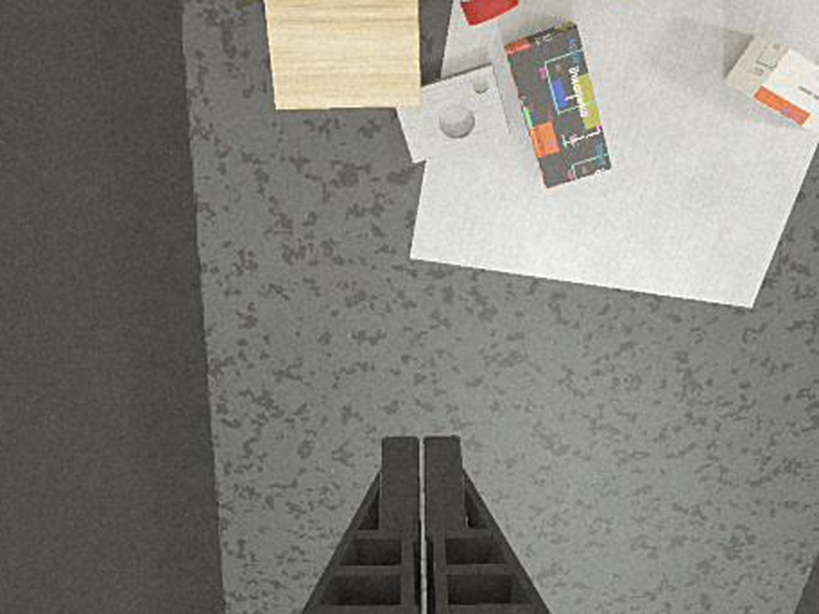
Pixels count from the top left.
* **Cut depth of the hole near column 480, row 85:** 0.4 centimeters
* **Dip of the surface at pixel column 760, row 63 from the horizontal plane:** 90°
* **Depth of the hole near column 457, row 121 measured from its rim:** 0.8 centimeters
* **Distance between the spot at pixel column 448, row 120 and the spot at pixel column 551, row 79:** 6.8 centimeters
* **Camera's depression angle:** 62°
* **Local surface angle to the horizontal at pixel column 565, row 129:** 0°
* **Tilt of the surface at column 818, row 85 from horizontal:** 0°
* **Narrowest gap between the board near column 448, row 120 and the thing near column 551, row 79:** 0.9 centimeters
